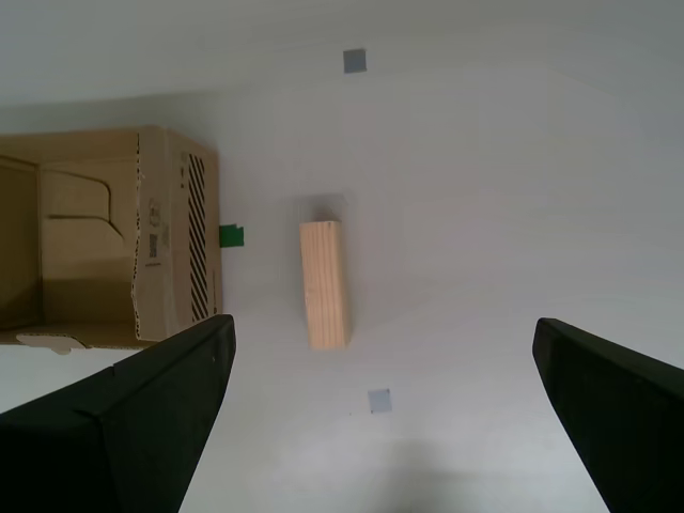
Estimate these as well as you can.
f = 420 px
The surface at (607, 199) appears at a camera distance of 43 cm.
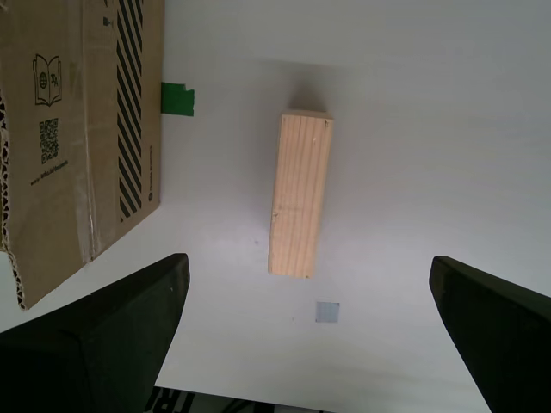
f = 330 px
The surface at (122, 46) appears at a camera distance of 21 cm.
